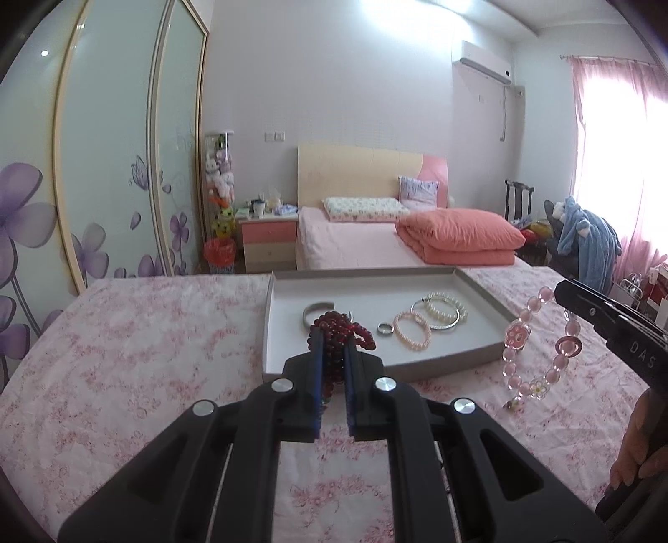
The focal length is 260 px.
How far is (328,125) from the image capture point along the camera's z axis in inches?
77.98

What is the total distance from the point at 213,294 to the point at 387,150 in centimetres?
218.6

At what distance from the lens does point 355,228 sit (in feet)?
5.650

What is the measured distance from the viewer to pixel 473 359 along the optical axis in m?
0.241

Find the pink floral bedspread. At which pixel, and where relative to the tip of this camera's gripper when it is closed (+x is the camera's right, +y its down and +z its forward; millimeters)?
[125,355], offset (-259, 68, 100)

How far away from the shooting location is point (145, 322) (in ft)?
0.967

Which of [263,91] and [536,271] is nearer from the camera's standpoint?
[536,271]

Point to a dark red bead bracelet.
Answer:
[339, 330]

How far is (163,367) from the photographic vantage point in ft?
0.750

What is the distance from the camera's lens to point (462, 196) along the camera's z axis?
8.189ft

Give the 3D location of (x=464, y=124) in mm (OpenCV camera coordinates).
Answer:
(1405, -1582, 2135)

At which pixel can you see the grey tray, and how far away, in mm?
[480,288], 367 mm

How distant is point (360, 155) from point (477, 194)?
1.493m

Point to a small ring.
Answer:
(385, 328)

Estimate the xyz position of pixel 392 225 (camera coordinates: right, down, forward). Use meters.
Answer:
(0.442, -0.351, 1.845)

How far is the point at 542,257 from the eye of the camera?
186.8 centimetres

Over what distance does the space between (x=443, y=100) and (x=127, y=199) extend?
276.1cm

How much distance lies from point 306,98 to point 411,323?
220.0cm

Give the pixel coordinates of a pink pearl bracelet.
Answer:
(411, 330)

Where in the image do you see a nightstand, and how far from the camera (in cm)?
(269,238), 196.1 cm

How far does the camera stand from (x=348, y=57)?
1.703 meters

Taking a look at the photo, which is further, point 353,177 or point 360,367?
point 353,177

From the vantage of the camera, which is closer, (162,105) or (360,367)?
(360,367)
